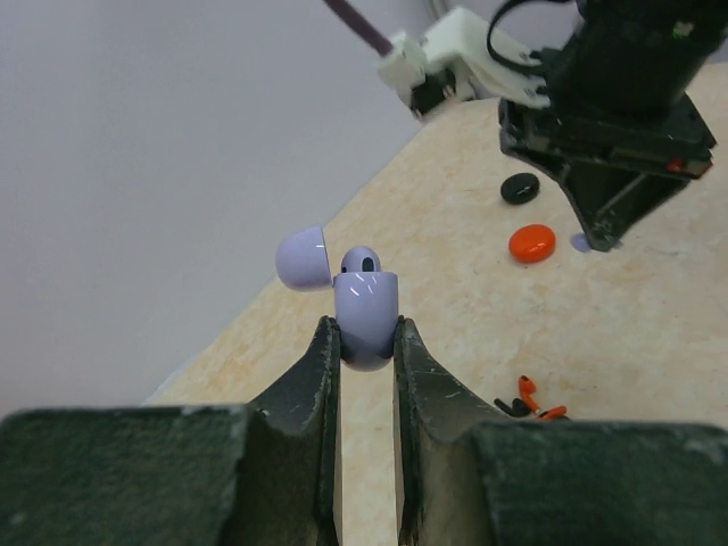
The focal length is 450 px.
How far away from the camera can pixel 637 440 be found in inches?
1.30

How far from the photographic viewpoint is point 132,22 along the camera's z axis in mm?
541

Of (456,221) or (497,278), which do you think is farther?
(456,221)

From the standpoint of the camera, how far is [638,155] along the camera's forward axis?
21.5cm

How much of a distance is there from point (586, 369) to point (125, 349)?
0.571 meters

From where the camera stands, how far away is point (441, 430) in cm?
6.8

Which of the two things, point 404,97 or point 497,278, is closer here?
point 404,97

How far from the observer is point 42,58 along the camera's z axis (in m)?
0.493

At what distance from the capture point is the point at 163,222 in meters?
0.609

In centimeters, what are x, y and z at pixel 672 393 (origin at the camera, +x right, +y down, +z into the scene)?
(21.7, 8.5, 31.5)

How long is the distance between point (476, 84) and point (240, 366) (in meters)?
0.488

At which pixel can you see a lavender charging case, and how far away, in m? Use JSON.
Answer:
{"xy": [364, 306], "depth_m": 0.130}

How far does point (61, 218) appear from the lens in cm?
53.2

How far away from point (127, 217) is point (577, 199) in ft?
1.782

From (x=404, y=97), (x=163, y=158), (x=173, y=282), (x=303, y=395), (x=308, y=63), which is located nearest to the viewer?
(x=303, y=395)

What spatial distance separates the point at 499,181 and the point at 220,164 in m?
0.401

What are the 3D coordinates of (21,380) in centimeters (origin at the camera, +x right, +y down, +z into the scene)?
(-42.6, 13.0, 53.7)

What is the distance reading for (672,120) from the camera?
212 mm
